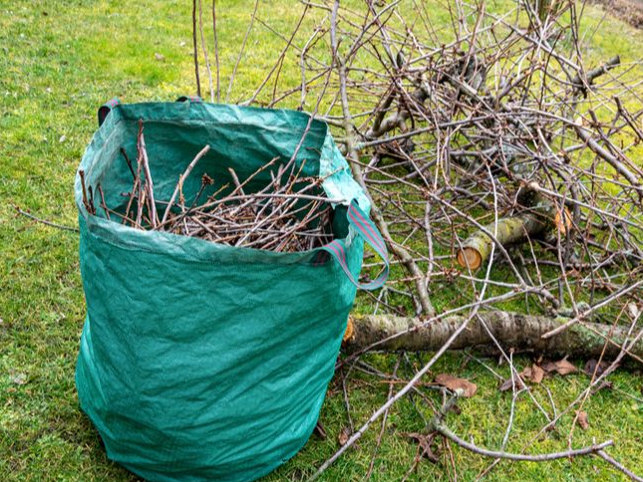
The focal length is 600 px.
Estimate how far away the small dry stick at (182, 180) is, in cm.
185.4
